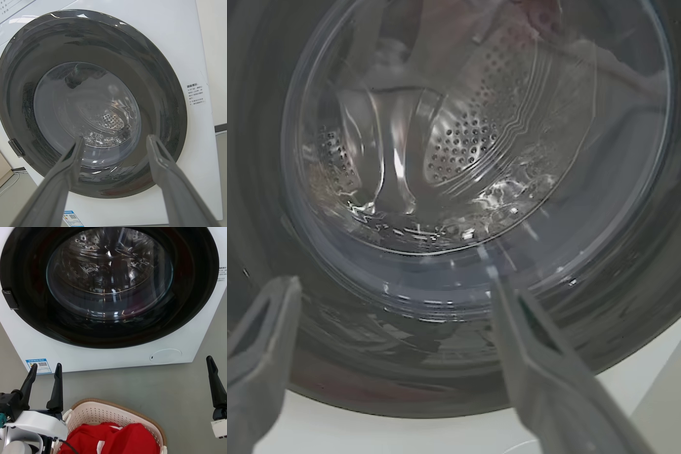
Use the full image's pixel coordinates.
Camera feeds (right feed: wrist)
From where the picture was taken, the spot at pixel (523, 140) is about 400 millimeters away.
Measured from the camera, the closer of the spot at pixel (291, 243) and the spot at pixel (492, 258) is the spot at pixel (291, 243).
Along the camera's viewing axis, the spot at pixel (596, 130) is 410 millimeters out.
